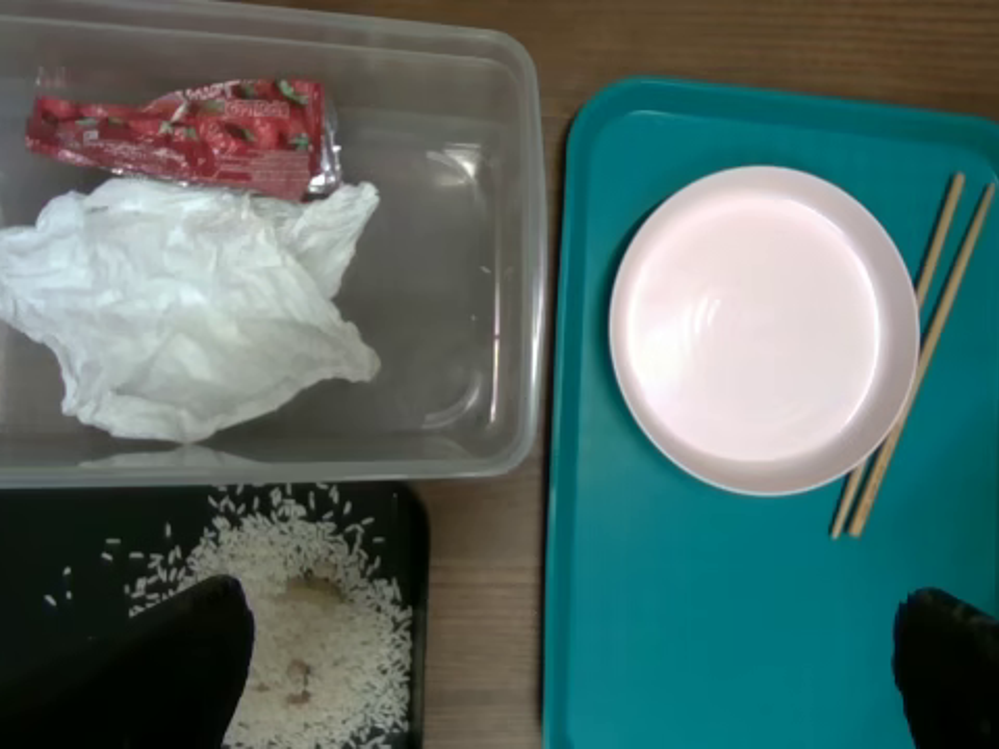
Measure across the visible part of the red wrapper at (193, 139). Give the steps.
True size ≈ 13.3 cm
Endpoints: (26, 139), (331, 139)
Apparent size = 331 − 26 = 305 px
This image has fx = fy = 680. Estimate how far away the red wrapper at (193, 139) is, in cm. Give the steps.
Depth = focal length × true size ÷ apparent size = 680 × 13.3 ÷ 305 = 29.7 cm
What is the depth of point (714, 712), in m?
0.392
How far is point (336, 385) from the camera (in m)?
0.365
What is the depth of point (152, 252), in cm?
32.0
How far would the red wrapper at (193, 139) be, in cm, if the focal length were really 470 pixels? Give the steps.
Depth = focal length × true size ÷ apparent size = 470 × 13.3 ÷ 305 = 20.5 cm
